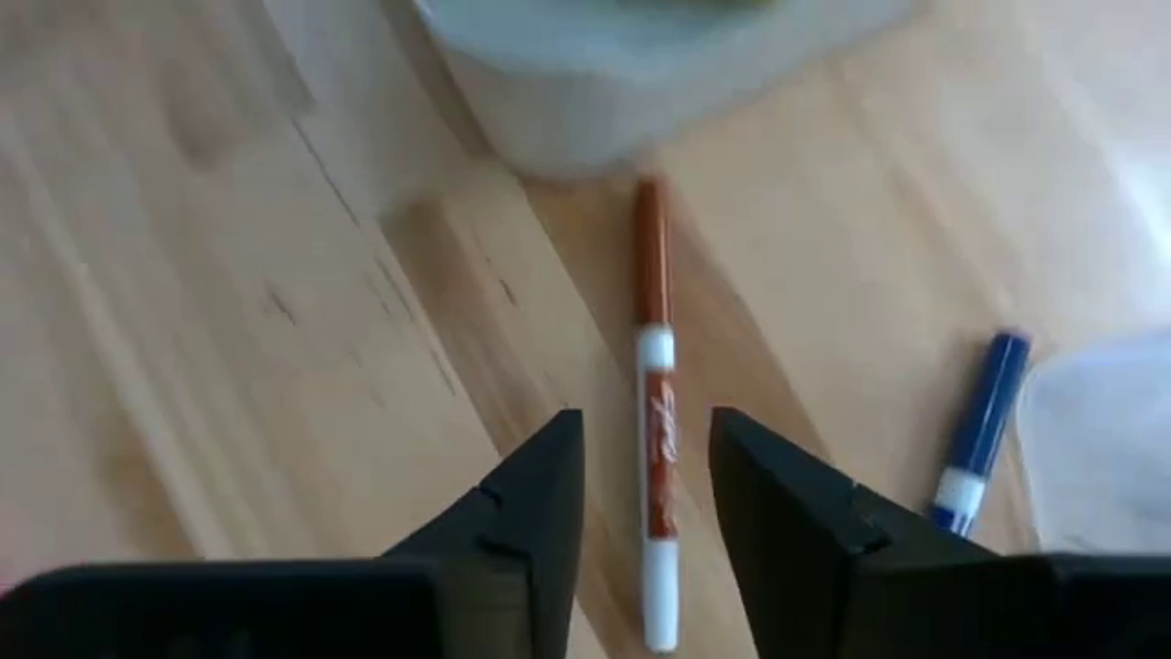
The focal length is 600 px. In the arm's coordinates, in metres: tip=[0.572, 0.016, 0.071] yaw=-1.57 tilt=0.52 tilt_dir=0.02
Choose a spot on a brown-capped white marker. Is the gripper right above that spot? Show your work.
Brown-capped white marker: at (654, 412)
Where the gripper would land: (632, 429)
Error right in the picture ≈ 0.006 m
Error up in the picture ≈ 0.005 m
Picture right, in the arm's axes = (cos(yaw), sin(yaw)) = (cos(-1.57), sin(-1.57)) = (0.001, -1.000)
Picture up, in the arm's axes = (-sin(yaw), cos(yaw)) = (1.000, 0.001)
Move = error right * picture right + error up * picture up = 0.006 * (0.001, -1.000) + 0.005 * (1.000, 0.001) = (0.005, -0.006) m
New position = tip + move = (0.572, 0.016) + (0.005, -0.006) = (0.577, 0.010) m
Distance to move = sqrt(0.005^2 + (-0.006)^2) = 0.008 m
Lined up (within 0.02 m)? 0.008 < 0.02, so yes
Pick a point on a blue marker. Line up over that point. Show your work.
Blue marker: at (979, 431)
Where the gripper would land: (632, 429)
Error right in the picture ≈ 0.104 m
Error up in the picture ≈ 0.000 m
Picture right, in the arm's axes = (cos(yaw), sin(yaw)) = (cos(-1.57), sin(-1.57)) = (0.001, -1.000)
Picture up, in the arm's axes = (-sin(yaw), cos(yaw)) = (1.000, 0.001)
Move = error right * picture right + error up * picture up = 0.104 * (0.001, -1.000) + 0.000 * (1.000, 0.001) = (0.000, -0.104) m
New position = tip + move = (0.572, 0.016) + (0.000, -0.104) = (0.572, -0.088) m
Distance to move = sqrt(0.000^2 + (-0.104)^2) = 0.104 m
Already lined up (within 0.02 m)? 0.104 >= 0.02, so no
